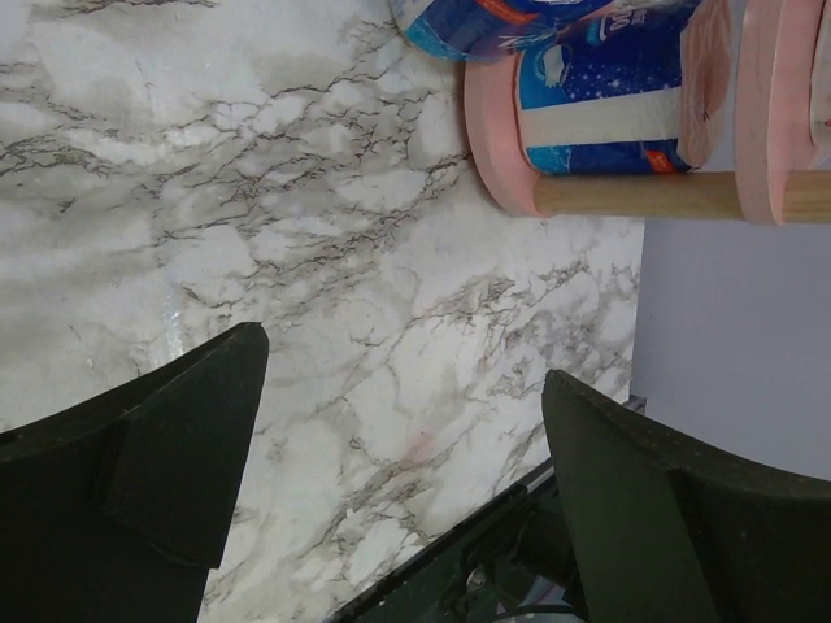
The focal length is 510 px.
end effector tip to the marble distance ... 0.165m
required lateral move for the roll seen at (625, 94) ... right
the roll seen at (625, 94) ahead of fingertips along the gripper's pointing direction ... 0.219m
